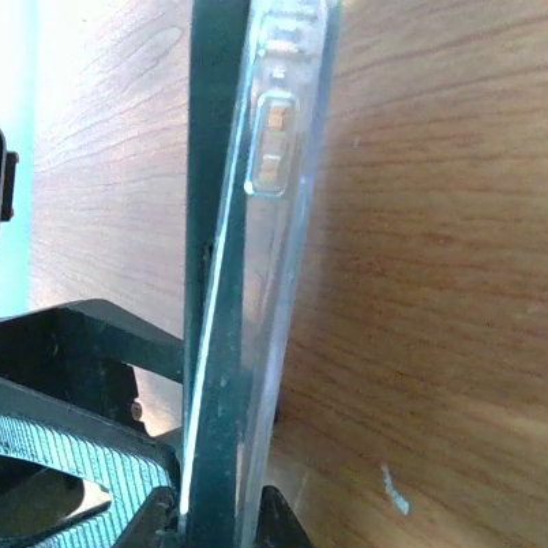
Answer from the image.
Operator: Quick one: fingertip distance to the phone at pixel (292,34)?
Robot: 7.7 cm from the fingertips.
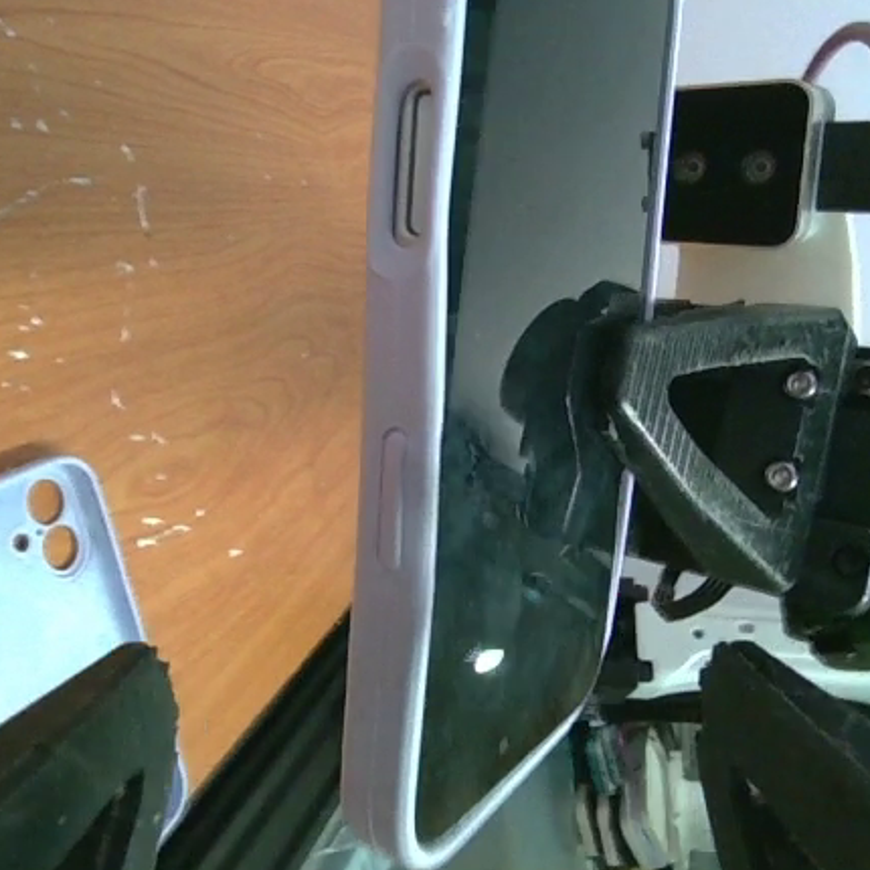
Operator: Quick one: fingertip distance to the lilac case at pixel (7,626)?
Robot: 21.7 cm from the fingertips.
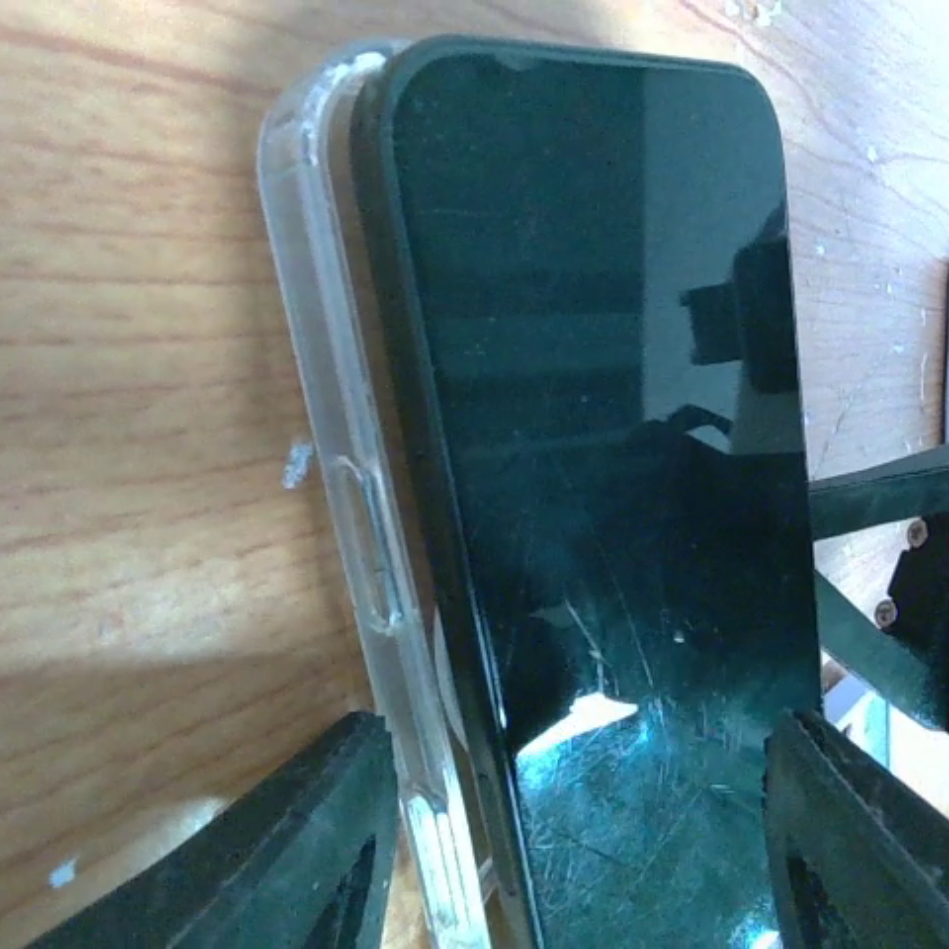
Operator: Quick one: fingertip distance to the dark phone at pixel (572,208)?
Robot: 6.7 cm from the fingertips.
